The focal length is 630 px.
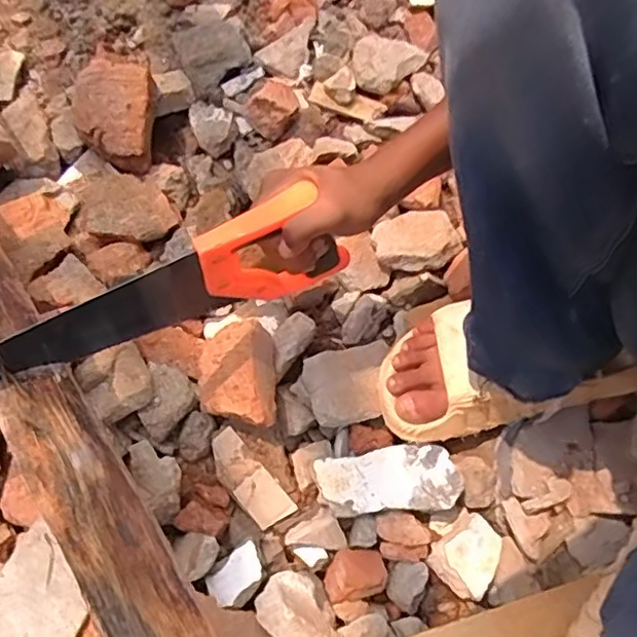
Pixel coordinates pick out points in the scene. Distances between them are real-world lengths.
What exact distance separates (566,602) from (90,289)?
52.4 centimetres

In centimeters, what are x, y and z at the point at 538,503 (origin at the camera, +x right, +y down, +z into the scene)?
(21.3, 18.3, 61.2)

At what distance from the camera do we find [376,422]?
0.62m

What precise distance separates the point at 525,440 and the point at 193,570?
351 millimetres

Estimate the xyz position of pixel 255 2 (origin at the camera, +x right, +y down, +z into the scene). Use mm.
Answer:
(-83, -397, 829)

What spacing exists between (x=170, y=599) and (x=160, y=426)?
22.5 cm

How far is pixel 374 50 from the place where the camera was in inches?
31.23

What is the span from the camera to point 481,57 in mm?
285

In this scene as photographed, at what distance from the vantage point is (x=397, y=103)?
78.9 cm

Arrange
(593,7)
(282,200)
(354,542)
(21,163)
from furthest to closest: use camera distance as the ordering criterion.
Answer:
1. (21,163)
2. (354,542)
3. (282,200)
4. (593,7)

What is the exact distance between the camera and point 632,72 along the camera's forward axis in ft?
0.86

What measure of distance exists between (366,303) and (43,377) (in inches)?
12.87

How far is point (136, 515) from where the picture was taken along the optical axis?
41.6cm

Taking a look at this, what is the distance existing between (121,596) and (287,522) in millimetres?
233

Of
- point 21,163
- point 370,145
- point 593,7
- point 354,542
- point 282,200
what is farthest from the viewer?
point 370,145

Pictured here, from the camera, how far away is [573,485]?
634 millimetres

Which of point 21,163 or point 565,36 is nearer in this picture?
point 565,36

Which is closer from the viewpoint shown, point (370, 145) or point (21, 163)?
point (21, 163)

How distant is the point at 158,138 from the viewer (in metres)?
0.73

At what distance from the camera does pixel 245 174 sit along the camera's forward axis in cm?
69.4

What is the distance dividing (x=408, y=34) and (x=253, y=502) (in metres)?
0.61

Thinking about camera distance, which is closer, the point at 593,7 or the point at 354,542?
the point at 593,7

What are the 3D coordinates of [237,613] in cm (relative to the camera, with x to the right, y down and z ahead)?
(-7.0, 25.7, 51.8)
